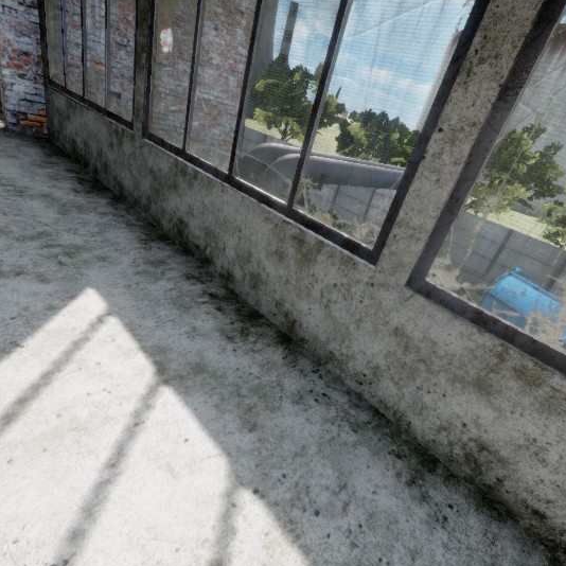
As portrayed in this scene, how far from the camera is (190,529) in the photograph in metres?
1.27

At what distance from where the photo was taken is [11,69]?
17.3ft

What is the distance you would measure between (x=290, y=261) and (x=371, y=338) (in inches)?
31.3

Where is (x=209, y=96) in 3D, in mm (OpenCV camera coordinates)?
(-1577, -3974, 7529)

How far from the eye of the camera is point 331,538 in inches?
53.8

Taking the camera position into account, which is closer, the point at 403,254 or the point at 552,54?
the point at 403,254

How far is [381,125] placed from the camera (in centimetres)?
2895

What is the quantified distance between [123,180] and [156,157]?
0.89 m

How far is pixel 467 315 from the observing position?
169cm

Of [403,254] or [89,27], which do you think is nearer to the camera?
[403,254]

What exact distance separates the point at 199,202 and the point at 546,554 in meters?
3.26

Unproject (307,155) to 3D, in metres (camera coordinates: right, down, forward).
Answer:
(0.16, -0.83, 2.26)

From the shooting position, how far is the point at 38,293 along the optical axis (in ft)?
7.53

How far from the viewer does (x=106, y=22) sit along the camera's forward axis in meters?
3.82

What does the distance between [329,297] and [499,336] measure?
100 centimetres

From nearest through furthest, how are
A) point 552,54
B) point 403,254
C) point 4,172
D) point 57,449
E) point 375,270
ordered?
point 57,449 → point 403,254 → point 375,270 → point 4,172 → point 552,54

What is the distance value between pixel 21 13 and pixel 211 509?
6.95 meters

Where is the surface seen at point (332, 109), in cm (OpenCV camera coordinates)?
(426, -1480, 2990)

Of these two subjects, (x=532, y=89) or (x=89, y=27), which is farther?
(x=532, y=89)

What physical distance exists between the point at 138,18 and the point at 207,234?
216 centimetres

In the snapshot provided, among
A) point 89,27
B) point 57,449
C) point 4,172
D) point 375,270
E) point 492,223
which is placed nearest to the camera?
point 57,449

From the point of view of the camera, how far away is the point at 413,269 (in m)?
1.86

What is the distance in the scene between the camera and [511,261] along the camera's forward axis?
60.3 ft
